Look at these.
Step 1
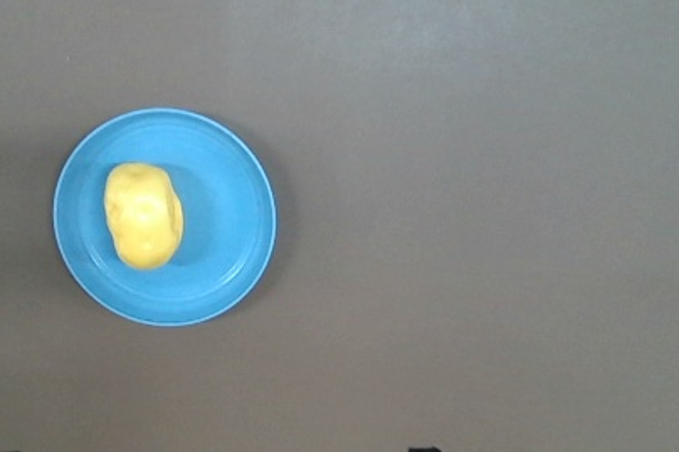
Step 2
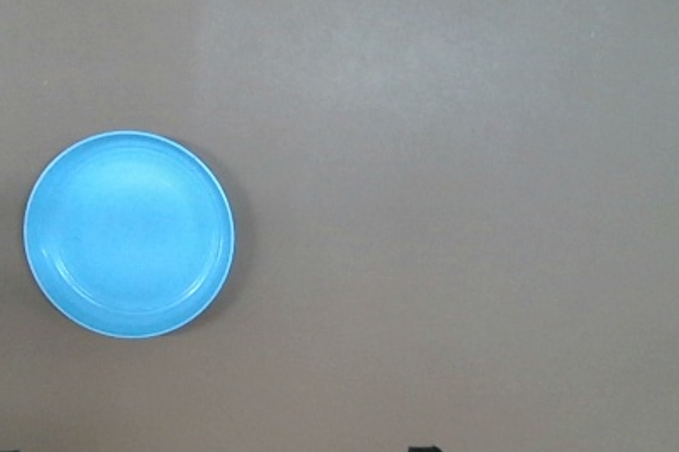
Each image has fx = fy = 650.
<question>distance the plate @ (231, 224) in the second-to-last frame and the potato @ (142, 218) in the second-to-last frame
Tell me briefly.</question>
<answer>The distance is about 0.089 m.</answer>
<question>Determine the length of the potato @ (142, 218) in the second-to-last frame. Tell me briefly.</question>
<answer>Somewhere around 0.090 m.</answer>
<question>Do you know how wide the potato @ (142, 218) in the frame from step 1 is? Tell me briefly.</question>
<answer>Maybe 0.063 m.</answer>
